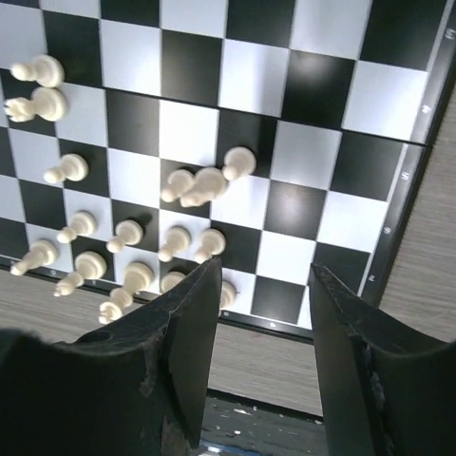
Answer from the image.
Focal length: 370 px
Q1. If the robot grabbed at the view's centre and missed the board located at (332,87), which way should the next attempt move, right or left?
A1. right

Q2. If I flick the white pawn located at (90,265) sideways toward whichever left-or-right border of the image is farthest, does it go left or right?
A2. right

